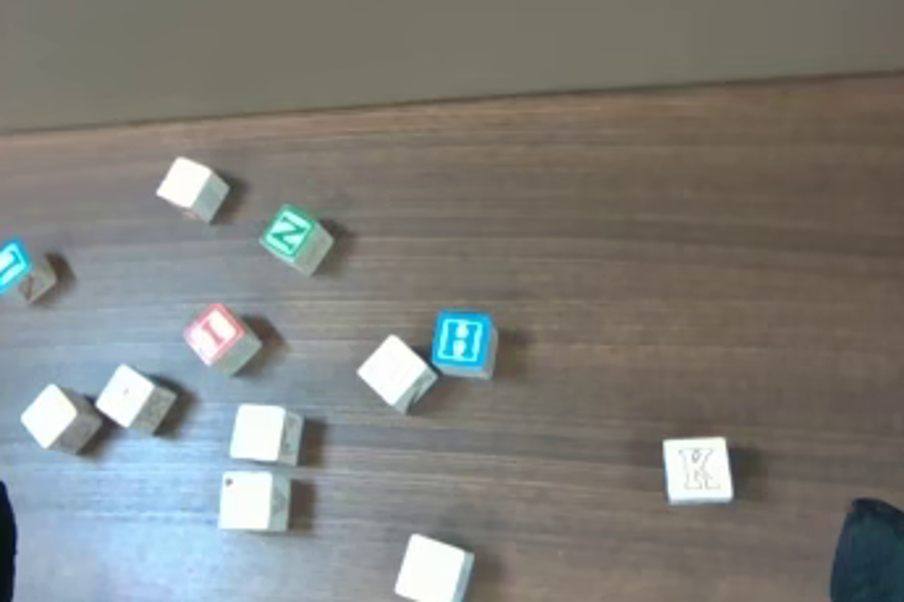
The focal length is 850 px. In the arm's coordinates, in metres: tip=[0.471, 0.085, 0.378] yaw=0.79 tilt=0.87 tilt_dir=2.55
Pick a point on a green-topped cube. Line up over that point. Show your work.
Green-topped cube: at (294, 239)
Spot straight below the gripper: (588, 593)
Gap right in the picture ≈ -0.165 m
Gap up in the picture ≈ 0.201 m
Picture right, in the arm's axes = (cos(yaw), sin(yaw)) = (cos(0.79), sin(0.79)) = (0.704, 0.710)
Picture up, in the arm's axes = (-sin(yaw), cos(yaw)) = (-0.710, 0.704)
Move = gap right × picture right + gap up × picture up = -0.165 × (0.704, 0.710) + 0.201 × (-0.710, 0.704) = (-0.259, 0.024) m
Goal = tip + move = (0.471, 0.085) + (-0.259, 0.024) = (0.212, 0.109) m
Length of the move = √((-0.259)² + 0.024²) = 0.260 m
Lined up before the move (within 0.02 m)? 0.260 ≥ 0.02, so no
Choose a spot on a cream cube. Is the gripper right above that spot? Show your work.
Cream cube: at (436, 571)
Spot straight below the gripper: (588, 593)
Gap right in the picture ≈ -0.074 m
Gap up in the picture ≈ 0.010 m
Picture right, in the arm's axes = (cos(yaw), sin(yaw)) = (cos(0.79), sin(0.79)) = (0.704, 0.710)
Picture up, in the arm's axes = (-sin(yaw), cos(yaw)) = (-0.710, 0.704)
Move = gap right × picture right + gap up × picture up = -0.074 × (0.704, 0.710) + 0.010 × (-0.710, 0.704) = (-0.059, -0.045) m
Goal = tip + move = (0.471, 0.085) + (-0.059, -0.045) = (0.412, 0.040) m
Length of the move = √((-0.059)² + (-0.045)²) = 0.074 m
Lined up (within 0.02 m)? 0.074 ≥ 0.02, so no
